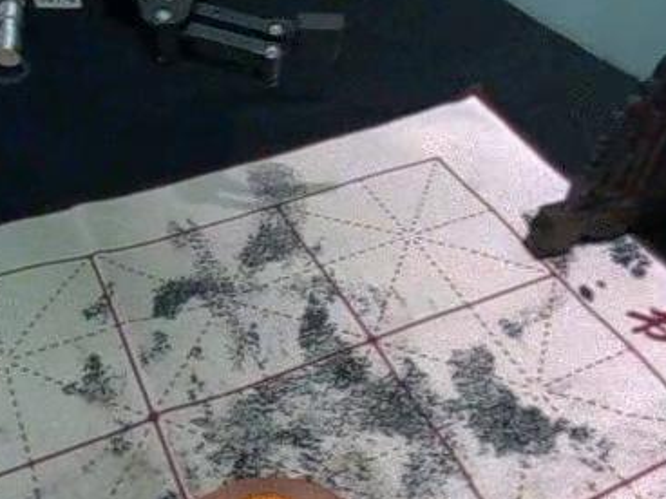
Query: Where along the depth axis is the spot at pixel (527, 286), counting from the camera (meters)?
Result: 0.336 metres
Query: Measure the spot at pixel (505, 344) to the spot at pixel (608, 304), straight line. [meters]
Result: 0.055 metres
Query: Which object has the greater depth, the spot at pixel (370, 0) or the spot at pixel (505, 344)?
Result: the spot at pixel (370, 0)
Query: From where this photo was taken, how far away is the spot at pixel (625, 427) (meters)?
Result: 0.281 metres
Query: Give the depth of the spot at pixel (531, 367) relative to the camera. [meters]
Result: 0.301 metres
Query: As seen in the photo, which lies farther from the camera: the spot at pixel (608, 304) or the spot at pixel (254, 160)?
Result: the spot at pixel (254, 160)
